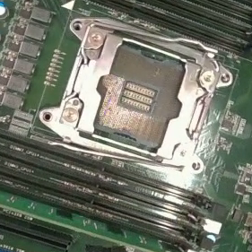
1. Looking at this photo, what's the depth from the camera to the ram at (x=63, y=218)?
The depth is 18.5 cm.
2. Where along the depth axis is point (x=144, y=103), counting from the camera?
Approximately 21.2 cm.
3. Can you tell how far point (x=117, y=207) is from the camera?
Somewhere near 21.1 cm.
